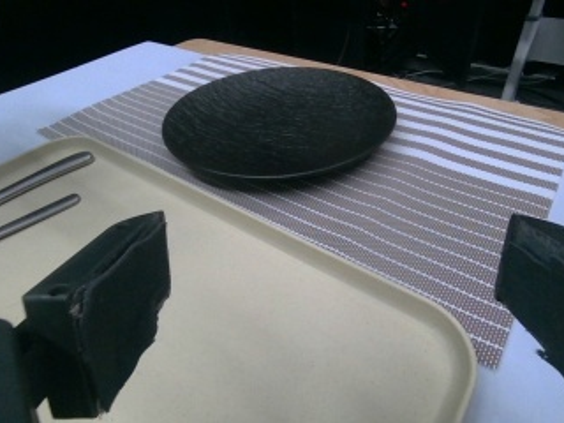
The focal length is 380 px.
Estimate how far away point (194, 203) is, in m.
0.281
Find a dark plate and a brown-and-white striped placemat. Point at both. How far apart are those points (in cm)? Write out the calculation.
Dark plate: pixel (277, 124), depth ≈ 35.7 cm
Brown-and-white striped placemat: pixel (409, 214), depth ≈ 26.8 cm
Gap in the image plane ≈ 12.7 cm
Depth gap = 35.7 - 26.8 = 8.9 cm
Total distance = sqrt(gap in the image plane^2 + depth gap^2) = sqrt(12.7^2 + 8.9^2) = 15.5 cm
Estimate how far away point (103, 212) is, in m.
0.283
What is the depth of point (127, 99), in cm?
44.1
